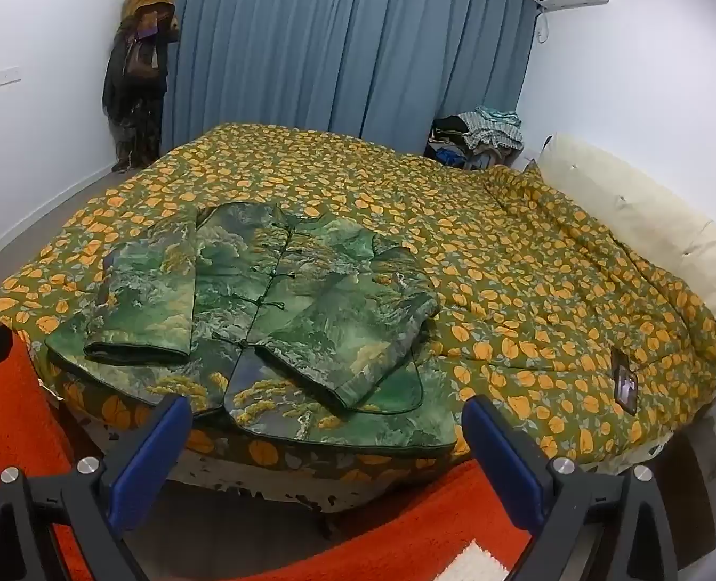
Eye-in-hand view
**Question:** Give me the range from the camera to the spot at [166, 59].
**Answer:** 1.72 metres

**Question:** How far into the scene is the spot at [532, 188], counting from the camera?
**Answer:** 1.35 metres

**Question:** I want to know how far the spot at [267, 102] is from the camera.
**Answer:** 2.28 metres

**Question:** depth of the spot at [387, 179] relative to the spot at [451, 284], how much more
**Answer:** 0.58 metres

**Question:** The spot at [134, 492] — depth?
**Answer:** 0.07 metres

